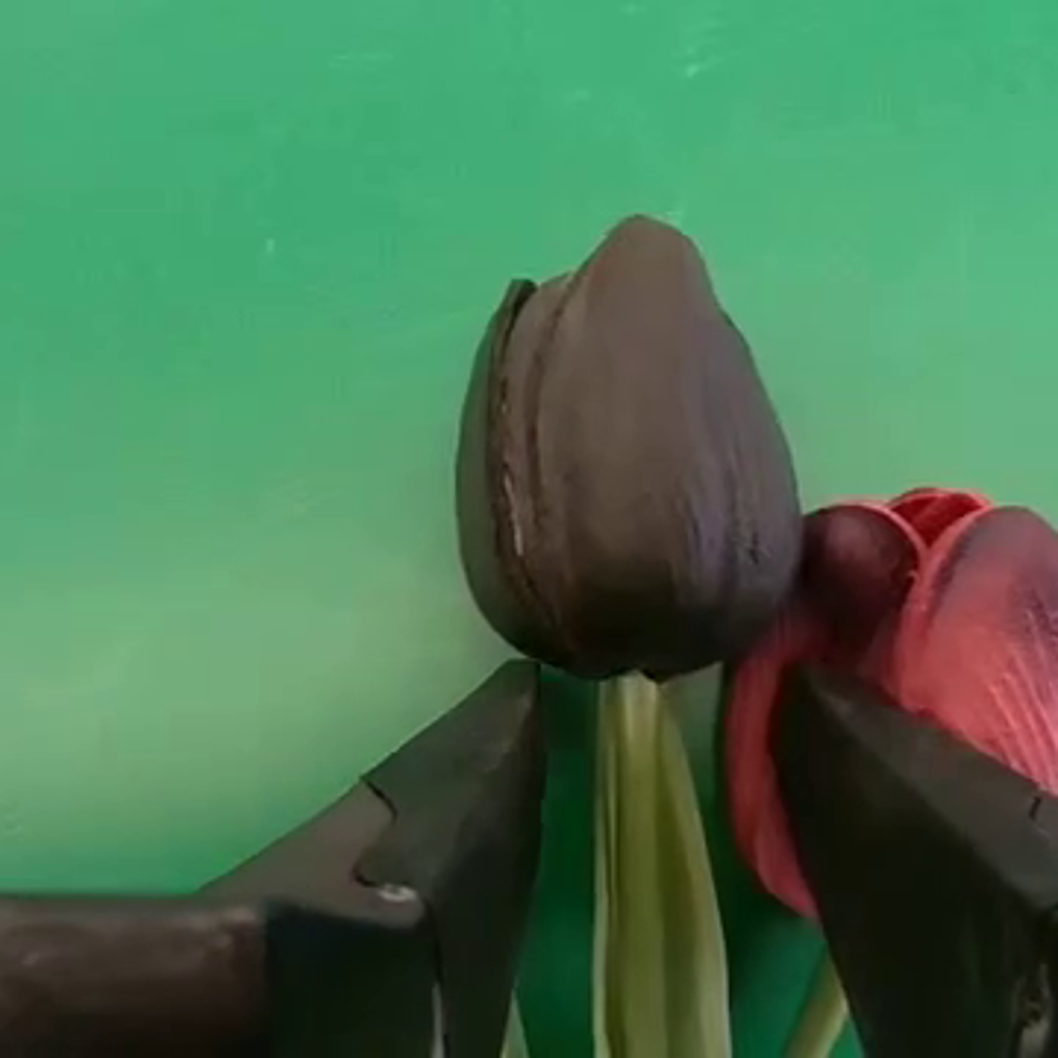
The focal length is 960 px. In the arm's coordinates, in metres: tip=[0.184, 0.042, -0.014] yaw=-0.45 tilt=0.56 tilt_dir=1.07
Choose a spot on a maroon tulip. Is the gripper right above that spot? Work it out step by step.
Maroon tulip: pixel (627, 456)
Going straight down, the gripper lands at: (636, 707)
Gap right in the picture ≈ -0.003 m
Gap up in the picture ≈ 0.021 m
Picture right, in the arm's axes = (cos(yaw), sin(yaw)) = (cos(-0.45), sin(-0.45)) = (0.900, -0.435)
Picture up, in the arm's axes = (-sin(yaw), cos(yaw)) = (0.435, 0.900)
Move = gap right * picture right + gap up * picture up = -0.003 * (0.900, -0.435) + 0.021 * (0.435, 0.900) = (0.006, 0.020) m
New position = tip + move = (0.184, 0.042) + (0.006, 0.020) = (0.190, 0.062) m
Distance to move = sqrt(0.006^2 + 0.020^2) = 0.021 m
Lined up (within 0.02 m)? 0.021 >= 0.02, so no
